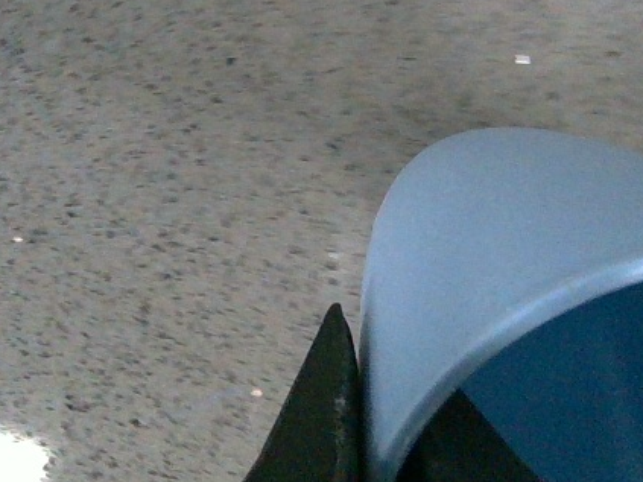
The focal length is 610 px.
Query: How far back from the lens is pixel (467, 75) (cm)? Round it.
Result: 20 cm
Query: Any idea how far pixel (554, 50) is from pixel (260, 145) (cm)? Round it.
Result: 10 cm
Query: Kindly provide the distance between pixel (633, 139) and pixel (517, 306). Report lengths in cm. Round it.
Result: 17 cm
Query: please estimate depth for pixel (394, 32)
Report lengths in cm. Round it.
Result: 20 cm
